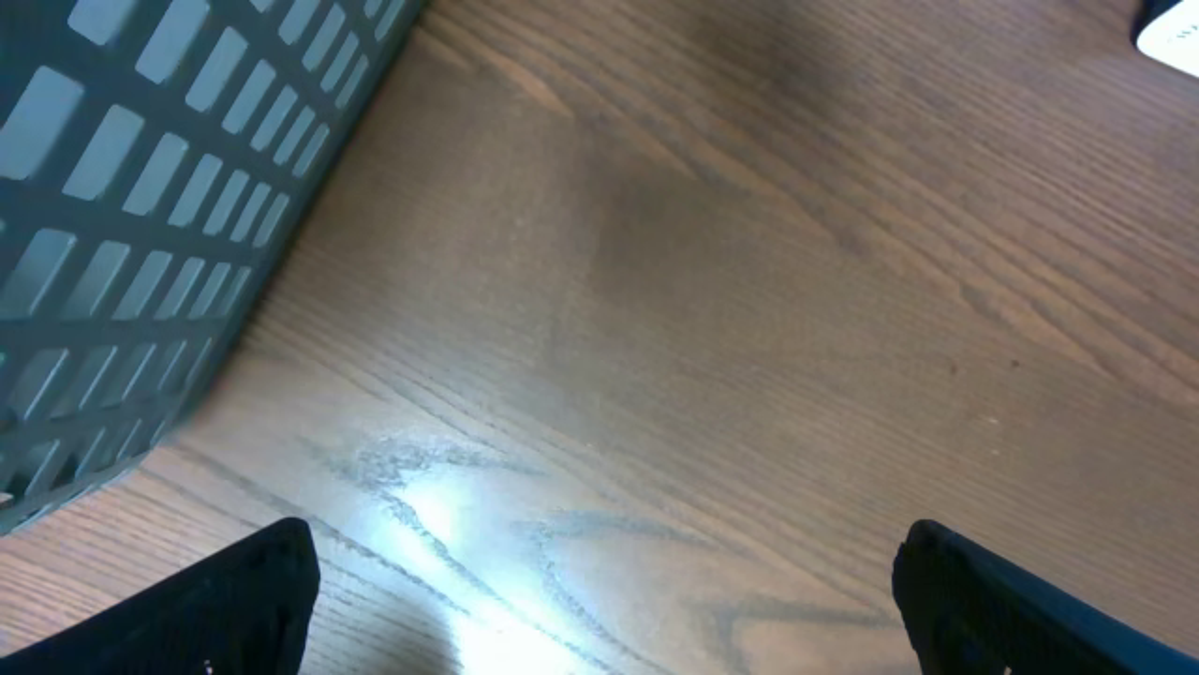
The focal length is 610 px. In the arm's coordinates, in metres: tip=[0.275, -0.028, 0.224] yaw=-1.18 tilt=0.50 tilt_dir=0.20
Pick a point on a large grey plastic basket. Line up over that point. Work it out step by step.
Large grey plastic basket: at (184, 102)
Where the gripper would land: (557, 415)
Offset right in the picture ≈ -0.114 m
Offset up in the picture ≈ 0.106 m
Picture right, in the arm's axes = (cos(yaw), sin(yaw)) = (cos(-1.18), sin(-1.18)) = (0.381, -0.925)
Picture up, in the arm's axes = (-sin(yaw), cos(yaw)) = (0.925, 0.381)
Move = offset right · picture right + offset up · picture up = -0.114 · (0.381, -0.925) + 0.106 · (0.925, 0.381) = (0.055, 0.146) m
Goal = tip + move = (0.275, -0.028) + (0.055, 0.146) = (0.330, 0.118) m
Distance to move = √(0.055² + 0.146²) = 0.156 m
Lined up before moving (within 0.02 m)? 0.156 ≥ 0.02, so no
